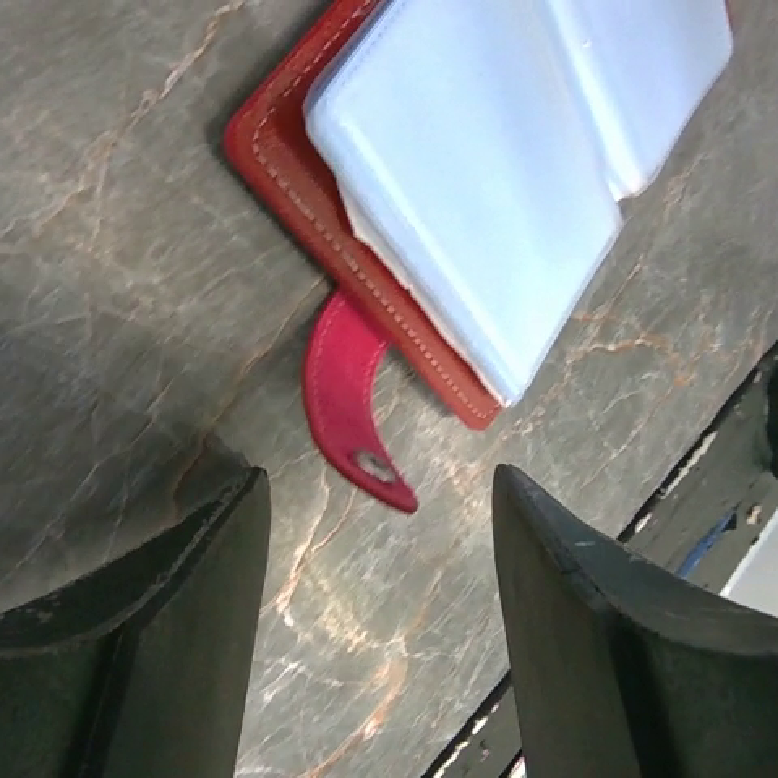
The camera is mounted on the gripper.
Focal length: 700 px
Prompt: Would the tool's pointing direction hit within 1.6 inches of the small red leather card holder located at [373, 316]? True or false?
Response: true

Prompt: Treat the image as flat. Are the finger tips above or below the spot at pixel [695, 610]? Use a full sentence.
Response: In the image, the finger tips are above the spot at pixel [695, 610].

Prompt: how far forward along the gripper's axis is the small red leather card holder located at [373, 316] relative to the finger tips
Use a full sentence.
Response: Along the tool axis, the small red leather card holder located at [373, 316] sits beyond the tool tip by 0.030 metres.

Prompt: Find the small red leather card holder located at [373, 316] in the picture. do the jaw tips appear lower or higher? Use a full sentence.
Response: In the picture, the jaw tips appear lower than the small red leather card holder located at [373, 316].

